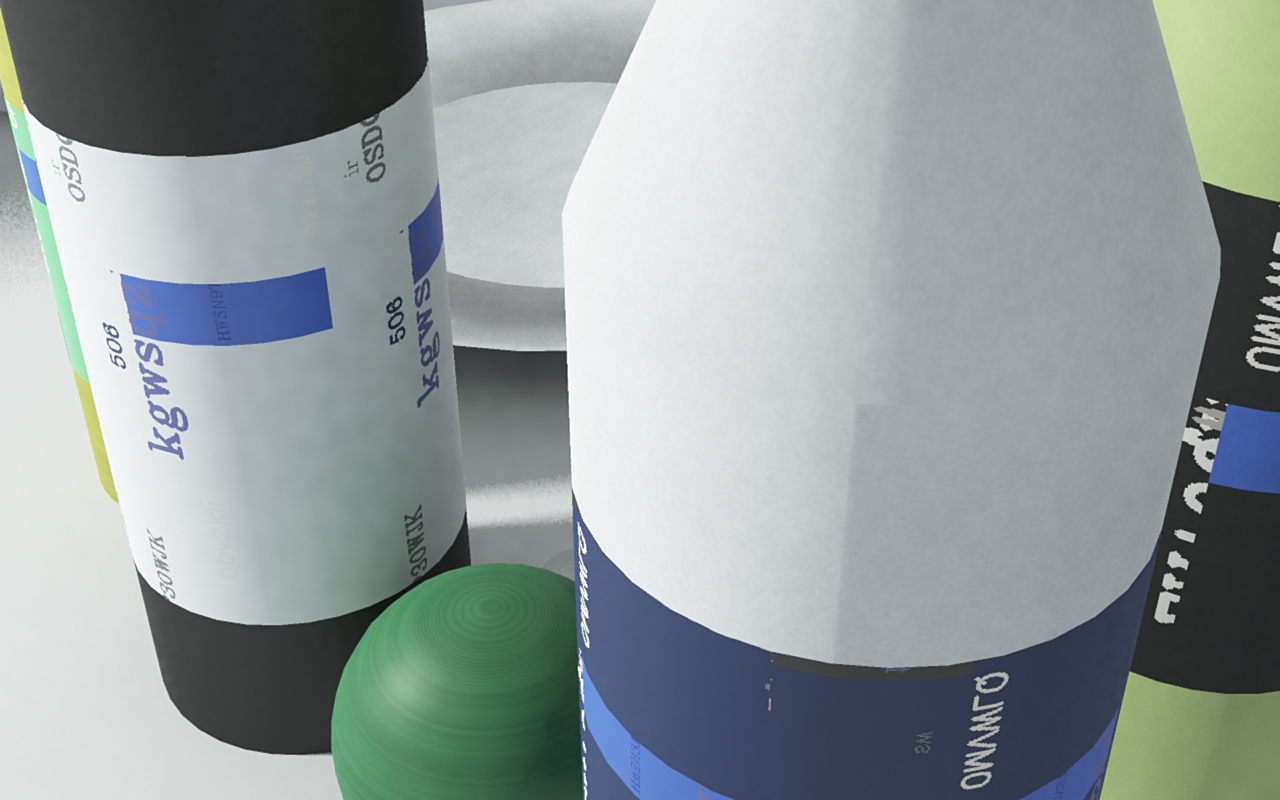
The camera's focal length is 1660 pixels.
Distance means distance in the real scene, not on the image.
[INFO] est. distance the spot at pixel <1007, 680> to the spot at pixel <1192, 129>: 13 cm
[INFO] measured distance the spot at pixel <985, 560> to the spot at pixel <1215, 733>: 19 cm
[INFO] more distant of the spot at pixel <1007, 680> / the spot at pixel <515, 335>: The spot at pixel <515, 335>
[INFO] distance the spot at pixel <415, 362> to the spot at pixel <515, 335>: 15 cm
